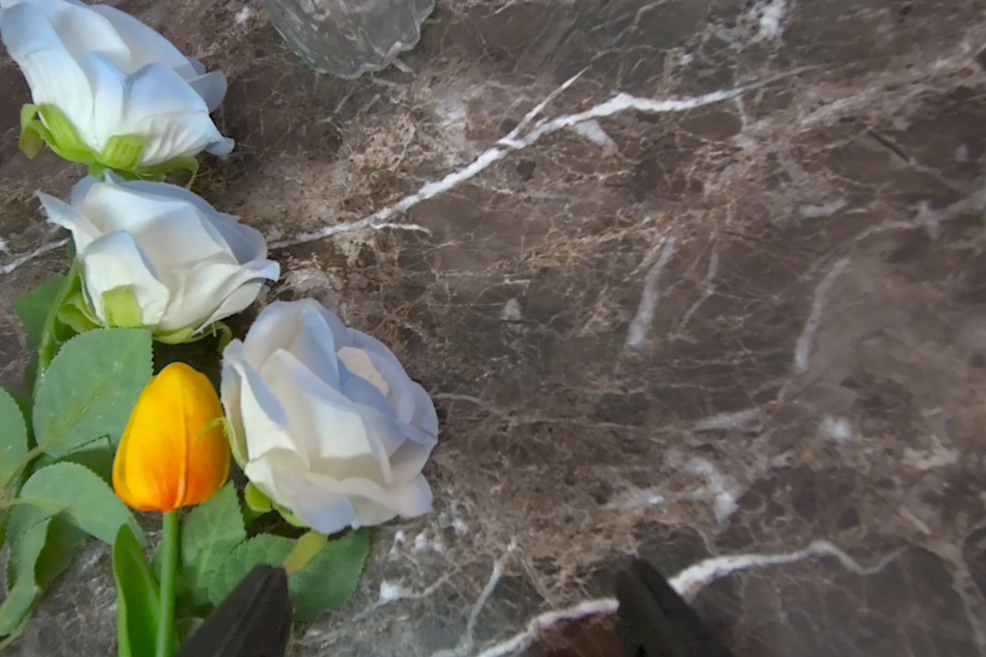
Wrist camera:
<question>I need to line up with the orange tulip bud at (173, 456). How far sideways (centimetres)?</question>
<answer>8.7 centimetres to the left.</answer>
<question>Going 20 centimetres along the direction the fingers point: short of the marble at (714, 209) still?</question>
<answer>No.</answer>
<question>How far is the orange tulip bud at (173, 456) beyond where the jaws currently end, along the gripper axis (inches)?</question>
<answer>Around 2.1 inches.</answer>
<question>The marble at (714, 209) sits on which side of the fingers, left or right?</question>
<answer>Right.</answer>
